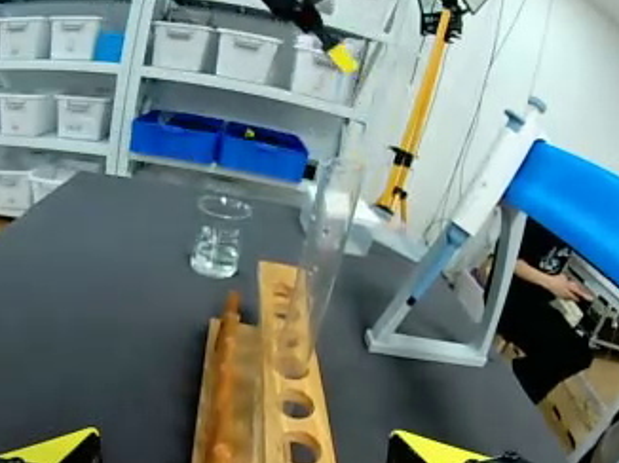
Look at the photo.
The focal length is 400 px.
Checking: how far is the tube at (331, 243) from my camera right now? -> 19.7 cm
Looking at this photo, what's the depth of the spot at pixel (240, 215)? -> 46.0 cm
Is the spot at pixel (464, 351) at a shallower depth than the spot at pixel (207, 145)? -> Yes
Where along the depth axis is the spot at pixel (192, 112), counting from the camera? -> 227.3 cm
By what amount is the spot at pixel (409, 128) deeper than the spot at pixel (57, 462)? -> 180.5 cm
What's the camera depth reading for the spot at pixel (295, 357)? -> 22.7 cm
